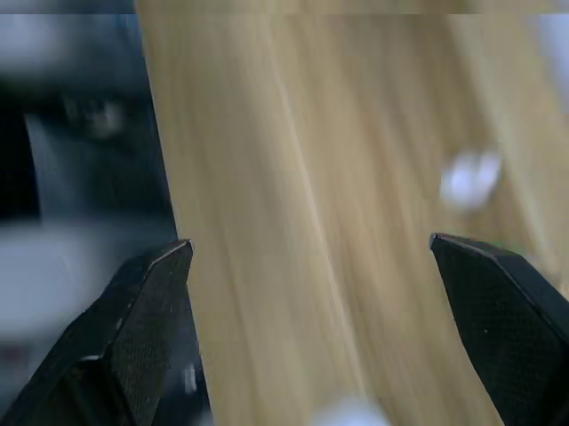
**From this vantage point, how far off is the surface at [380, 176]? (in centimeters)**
23.0 centimeters

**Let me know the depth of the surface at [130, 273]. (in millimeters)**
72 millimeters

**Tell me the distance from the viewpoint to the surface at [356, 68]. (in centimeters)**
24.1 centimeters

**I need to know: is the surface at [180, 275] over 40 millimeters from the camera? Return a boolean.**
true

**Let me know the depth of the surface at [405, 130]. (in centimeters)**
23.9 centimeters

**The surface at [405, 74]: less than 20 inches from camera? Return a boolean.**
true

